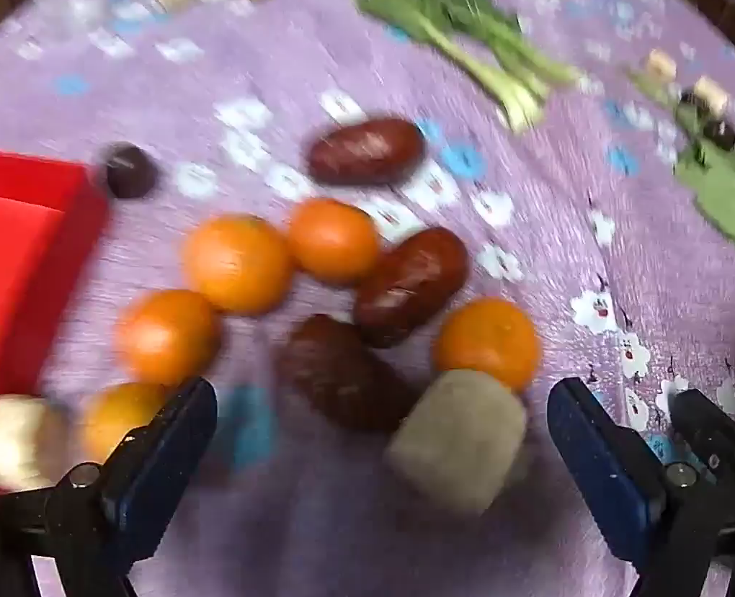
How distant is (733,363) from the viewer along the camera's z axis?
15.6 cm

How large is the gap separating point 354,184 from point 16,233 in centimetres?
16.1

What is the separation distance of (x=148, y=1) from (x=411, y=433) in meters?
0.381

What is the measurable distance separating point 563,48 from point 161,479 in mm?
360

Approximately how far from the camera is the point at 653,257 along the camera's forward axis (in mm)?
181

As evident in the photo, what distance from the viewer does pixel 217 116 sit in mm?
205

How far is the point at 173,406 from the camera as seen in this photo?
10.0cm

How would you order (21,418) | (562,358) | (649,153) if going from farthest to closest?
(649,153)
(562,358)
(21,418)

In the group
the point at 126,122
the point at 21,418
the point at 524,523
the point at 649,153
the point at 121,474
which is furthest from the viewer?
the point at 649,153

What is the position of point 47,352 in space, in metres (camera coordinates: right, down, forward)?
(-0.121, 0.023, 0.135)

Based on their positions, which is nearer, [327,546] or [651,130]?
[327,546]

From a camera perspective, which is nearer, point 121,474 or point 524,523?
point 121,474

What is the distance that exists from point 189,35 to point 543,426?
1.011 feet

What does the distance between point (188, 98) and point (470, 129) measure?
6.07 inches

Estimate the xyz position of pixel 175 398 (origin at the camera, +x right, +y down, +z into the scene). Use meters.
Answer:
(-0.049, 0.026, 0.104)

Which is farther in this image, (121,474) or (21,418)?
(21,418)

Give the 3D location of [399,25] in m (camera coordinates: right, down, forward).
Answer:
(0.020, -0.180, 0.253)

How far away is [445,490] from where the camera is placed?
0.106m

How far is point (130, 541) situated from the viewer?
2.55 inches

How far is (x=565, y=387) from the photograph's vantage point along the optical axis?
104 millimetres

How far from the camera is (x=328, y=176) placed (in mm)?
175

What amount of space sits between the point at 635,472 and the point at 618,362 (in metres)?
0.086

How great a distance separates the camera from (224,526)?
11.7cm
